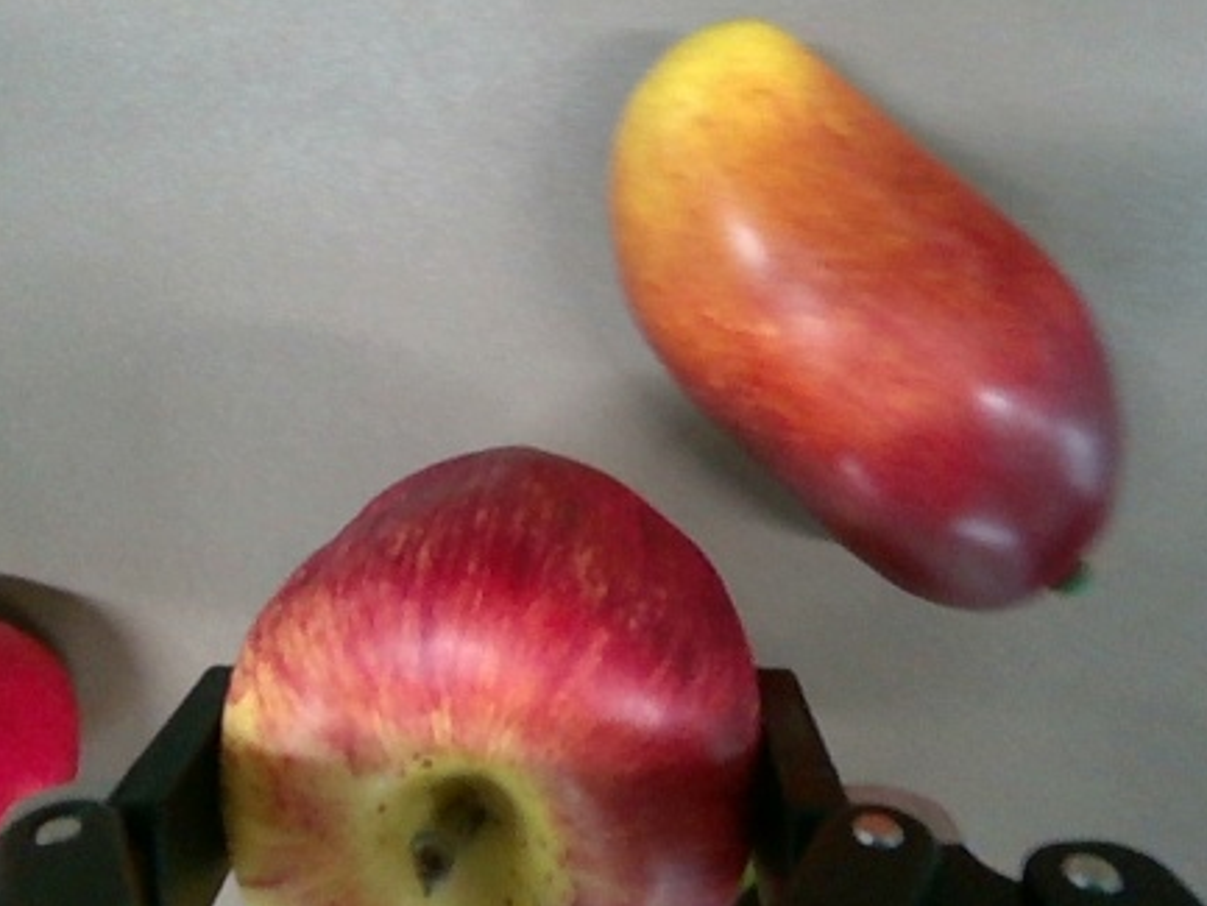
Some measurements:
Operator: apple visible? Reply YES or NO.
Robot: YES
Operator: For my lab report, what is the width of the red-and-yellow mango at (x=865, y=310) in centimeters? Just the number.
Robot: 6
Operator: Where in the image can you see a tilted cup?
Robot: Not found
